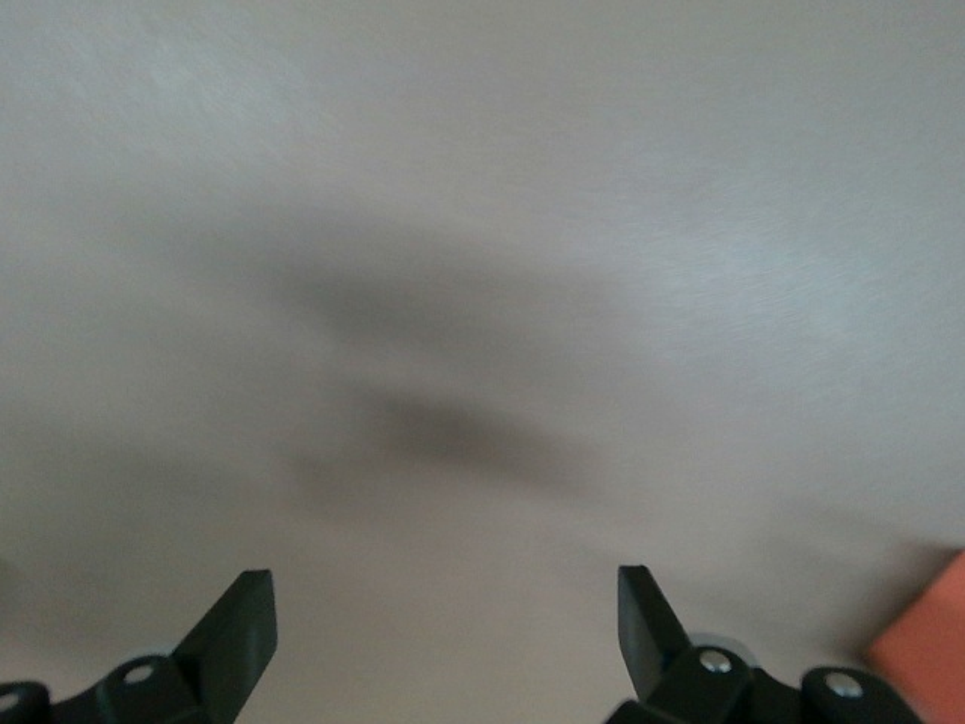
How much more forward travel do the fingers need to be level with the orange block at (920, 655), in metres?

0.062 m.

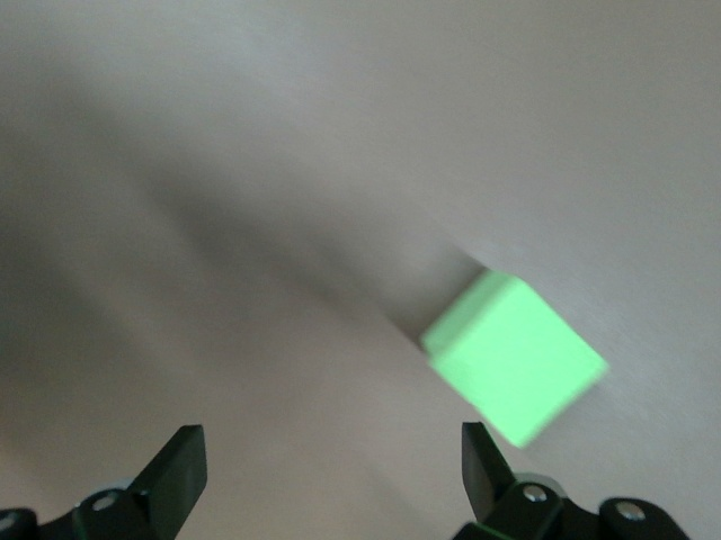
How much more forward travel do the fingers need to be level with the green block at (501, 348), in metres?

0.050 m.

